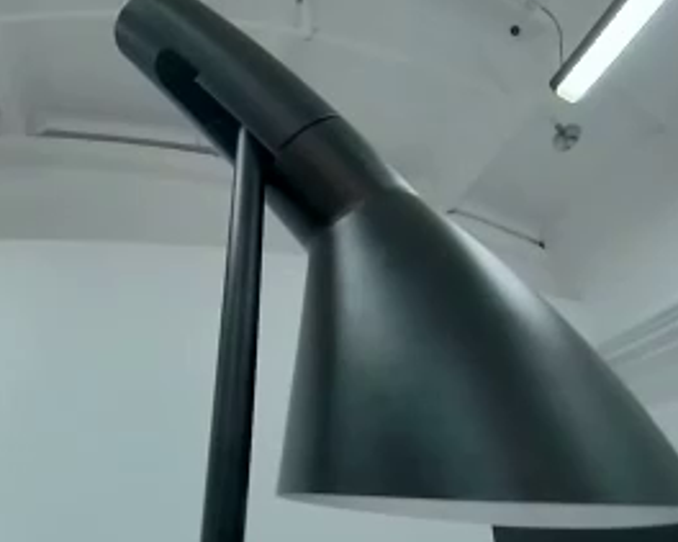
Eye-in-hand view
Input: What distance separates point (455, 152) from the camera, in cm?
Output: 303 centimeters.
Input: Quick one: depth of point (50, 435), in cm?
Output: 112 centimeters.
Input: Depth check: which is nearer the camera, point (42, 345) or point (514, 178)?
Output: Point (42, 345).
